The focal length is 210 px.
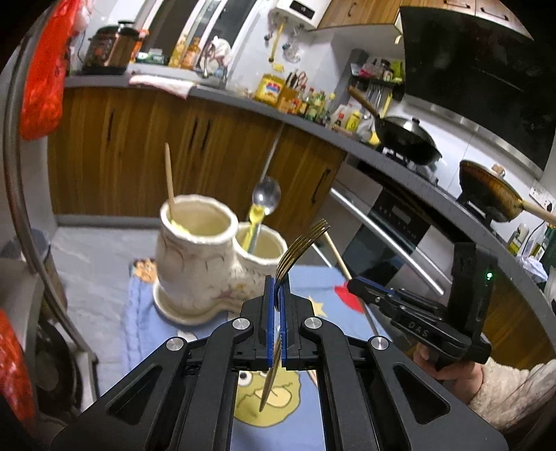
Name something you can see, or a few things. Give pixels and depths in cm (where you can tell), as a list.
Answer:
- two-cup ceramic holder (195,264): 19.9 cm
- gold fork (302,248)
- spoon (266,194): 31.0 cm

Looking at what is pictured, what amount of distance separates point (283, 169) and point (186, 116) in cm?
53.5

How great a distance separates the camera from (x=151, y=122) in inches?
28.88

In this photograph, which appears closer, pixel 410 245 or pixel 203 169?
pixel 410 245

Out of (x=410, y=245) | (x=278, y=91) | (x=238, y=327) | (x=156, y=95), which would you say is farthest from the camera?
(x=278, y=91)

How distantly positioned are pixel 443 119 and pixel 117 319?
5.906 ft

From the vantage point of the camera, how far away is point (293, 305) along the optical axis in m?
0.093

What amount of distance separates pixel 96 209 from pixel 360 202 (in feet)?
4.031

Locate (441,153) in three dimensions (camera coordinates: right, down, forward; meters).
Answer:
(0.862, -0.401, 0.835)

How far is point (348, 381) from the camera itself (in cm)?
5.1

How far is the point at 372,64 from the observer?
1.044m

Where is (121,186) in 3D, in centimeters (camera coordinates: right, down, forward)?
(-77.2, -21.2, 82.7)

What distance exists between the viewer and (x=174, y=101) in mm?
728

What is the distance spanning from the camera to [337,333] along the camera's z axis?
7.3 cm

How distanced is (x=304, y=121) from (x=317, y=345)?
95.0 cm

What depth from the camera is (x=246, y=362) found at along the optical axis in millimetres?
67

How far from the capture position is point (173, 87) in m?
0.662

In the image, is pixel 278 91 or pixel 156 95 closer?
pixel 156 95
